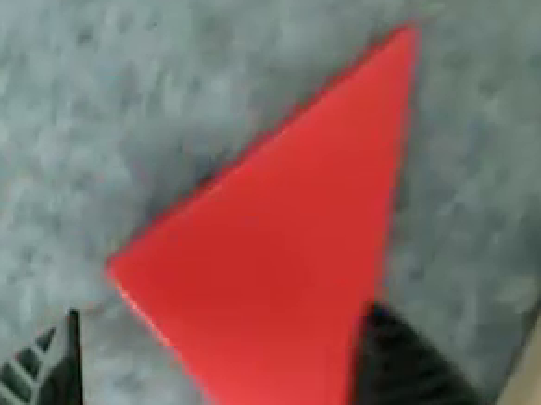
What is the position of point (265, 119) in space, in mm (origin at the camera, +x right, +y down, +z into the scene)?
(-1, -16, 158)

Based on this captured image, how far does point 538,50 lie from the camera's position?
164mm

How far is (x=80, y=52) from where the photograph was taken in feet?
0.497

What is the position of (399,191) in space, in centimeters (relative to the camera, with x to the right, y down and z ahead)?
(2.4, -0.2, 16.3)

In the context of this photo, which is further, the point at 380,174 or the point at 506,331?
the point at 506,331

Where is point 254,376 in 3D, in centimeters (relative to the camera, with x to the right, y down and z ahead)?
(-0.3, 3.1, 15.0)

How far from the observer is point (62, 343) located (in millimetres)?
112

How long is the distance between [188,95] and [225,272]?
0.034 meters

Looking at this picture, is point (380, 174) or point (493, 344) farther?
point (493, 344)

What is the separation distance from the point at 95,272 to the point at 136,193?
17mm

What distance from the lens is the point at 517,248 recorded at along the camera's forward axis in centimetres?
16.8

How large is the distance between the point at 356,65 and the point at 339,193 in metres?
0.023

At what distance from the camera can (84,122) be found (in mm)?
153

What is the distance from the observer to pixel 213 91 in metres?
0.156

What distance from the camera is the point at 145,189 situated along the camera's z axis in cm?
15.6

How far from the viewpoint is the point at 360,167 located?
0.484 feet

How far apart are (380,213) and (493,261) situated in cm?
3.2

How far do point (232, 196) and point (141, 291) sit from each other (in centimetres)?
2.3

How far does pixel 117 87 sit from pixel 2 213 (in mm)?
32

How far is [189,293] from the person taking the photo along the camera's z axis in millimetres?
147
